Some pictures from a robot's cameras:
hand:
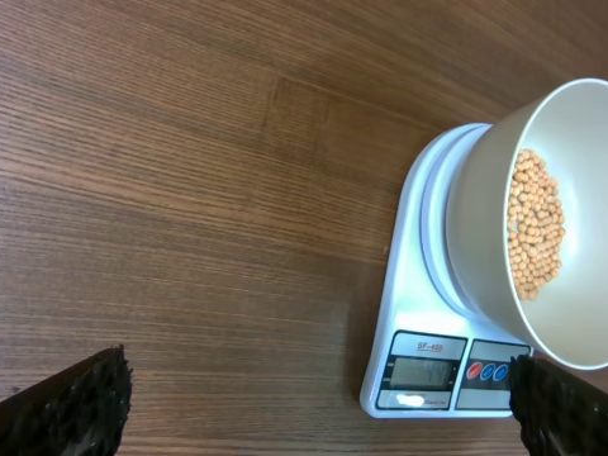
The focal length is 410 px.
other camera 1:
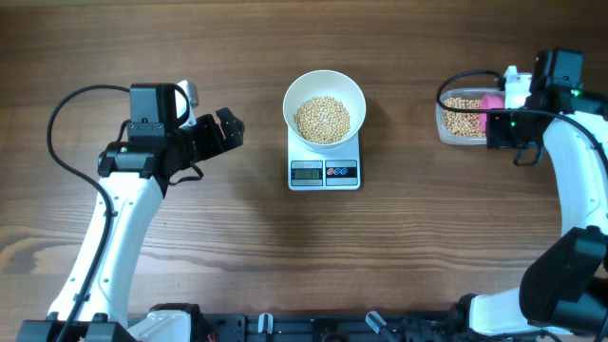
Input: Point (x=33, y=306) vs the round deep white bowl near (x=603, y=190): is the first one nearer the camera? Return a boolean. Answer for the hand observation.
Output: True
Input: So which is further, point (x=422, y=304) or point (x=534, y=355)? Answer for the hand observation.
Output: Point (x=534, y=355).
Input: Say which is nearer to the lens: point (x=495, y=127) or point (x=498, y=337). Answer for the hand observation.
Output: Point (x=495, y=127).
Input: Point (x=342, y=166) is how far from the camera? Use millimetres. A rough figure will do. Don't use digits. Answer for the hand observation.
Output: Two hundred seventy-two millimetres.
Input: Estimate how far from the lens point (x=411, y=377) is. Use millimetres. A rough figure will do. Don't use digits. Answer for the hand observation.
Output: Two hundred seventy-two millimetres.
